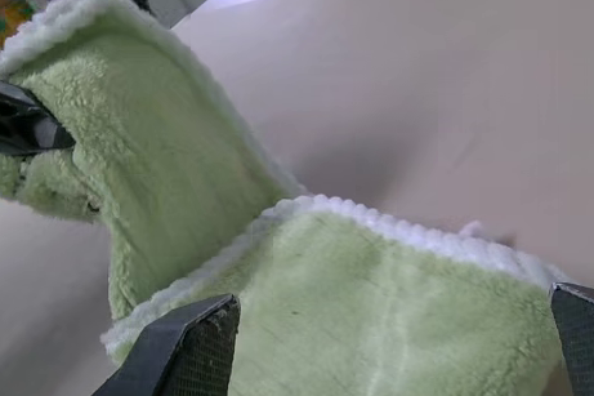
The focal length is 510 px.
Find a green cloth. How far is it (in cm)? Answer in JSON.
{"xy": [165, 164], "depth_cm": 21.1}
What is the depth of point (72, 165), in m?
0.20
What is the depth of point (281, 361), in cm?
17.6
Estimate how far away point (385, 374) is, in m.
0.15
